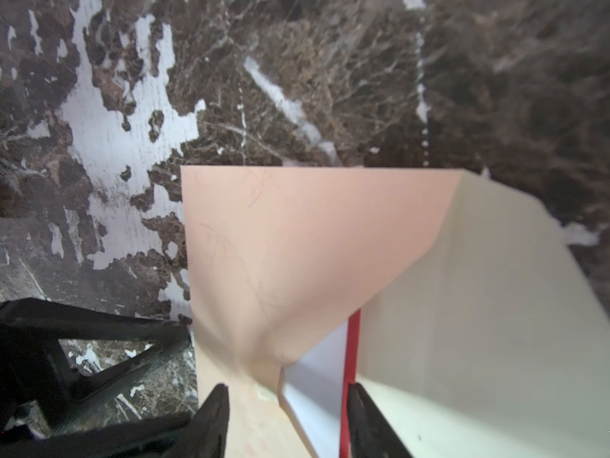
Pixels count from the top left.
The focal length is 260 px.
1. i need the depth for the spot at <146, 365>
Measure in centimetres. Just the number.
13.1
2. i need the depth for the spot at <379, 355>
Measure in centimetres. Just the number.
10.5
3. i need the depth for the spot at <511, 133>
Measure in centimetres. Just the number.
7.9
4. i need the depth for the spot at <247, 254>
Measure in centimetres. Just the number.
11.2
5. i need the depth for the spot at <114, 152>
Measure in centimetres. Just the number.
13.0
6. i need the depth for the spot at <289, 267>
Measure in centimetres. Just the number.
10.5
